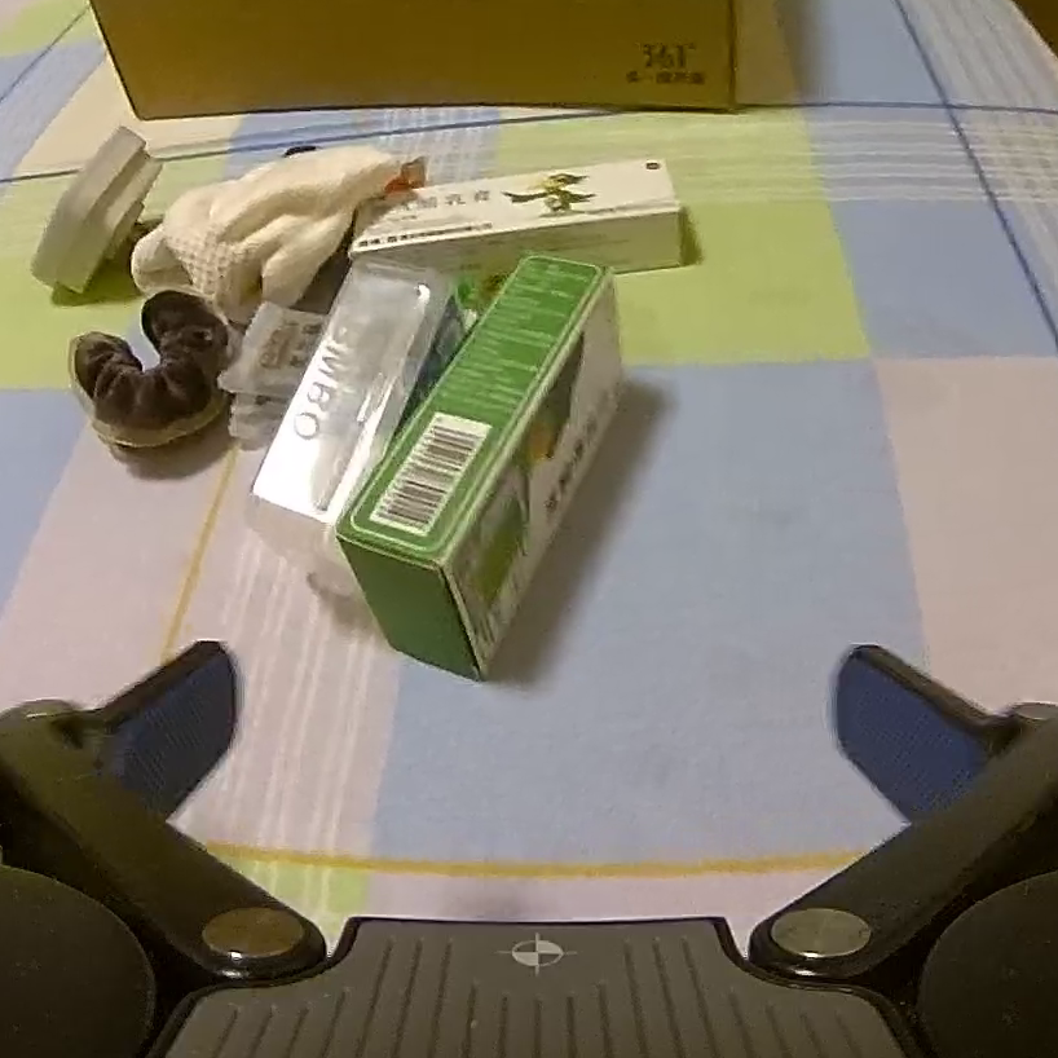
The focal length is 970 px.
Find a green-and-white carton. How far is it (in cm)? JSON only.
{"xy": [448, 529], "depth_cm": 24.5}
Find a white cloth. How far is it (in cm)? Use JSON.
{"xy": [247, 242], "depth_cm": 34.4}
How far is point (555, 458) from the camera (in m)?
0.28
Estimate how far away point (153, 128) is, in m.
0.51
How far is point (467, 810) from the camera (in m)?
0.24
